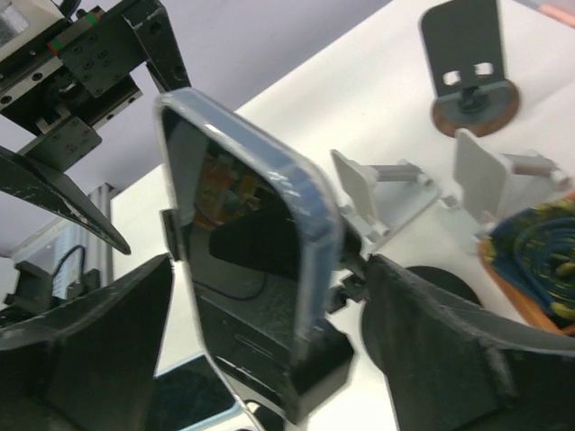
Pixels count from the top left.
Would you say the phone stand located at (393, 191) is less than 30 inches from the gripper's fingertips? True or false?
True.
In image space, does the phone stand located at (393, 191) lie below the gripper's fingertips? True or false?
False.
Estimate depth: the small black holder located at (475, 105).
17.2 inches.
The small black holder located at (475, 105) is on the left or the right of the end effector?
Right.
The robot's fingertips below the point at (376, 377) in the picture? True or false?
False.
